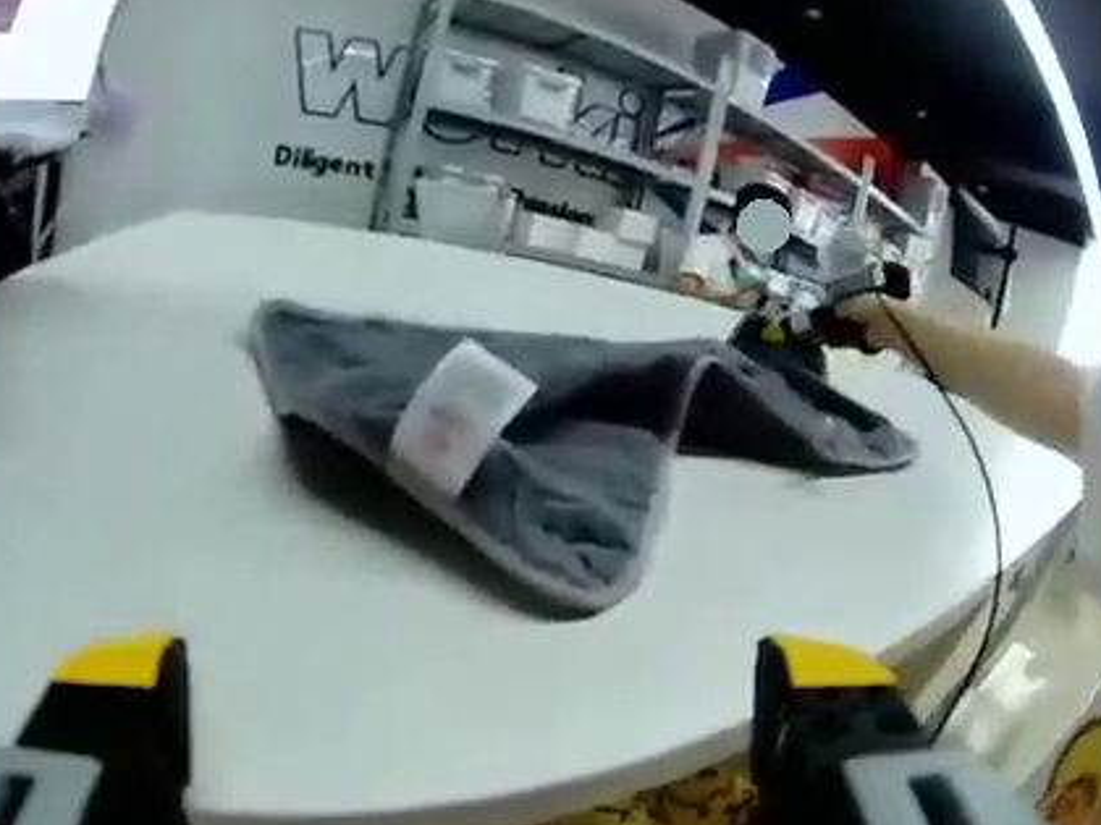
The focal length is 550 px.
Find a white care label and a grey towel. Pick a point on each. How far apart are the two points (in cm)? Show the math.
White care label: pixel (465, 404), depth ≈ 17.2 cm
Grey towel: pixel (564, 504), depth ≈ 19.2 cm
Difference in the image plane ≈ 4.9 cm
Depth difference = 19.2 - 17.2 = 2.0 cm
Straight-line distance = √(difference in the image plane² + depth difference²) = √(4.9² + 2.0²) = 5.3 cm
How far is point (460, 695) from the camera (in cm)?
12.9
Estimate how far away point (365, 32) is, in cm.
230.1
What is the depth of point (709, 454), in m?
0.340
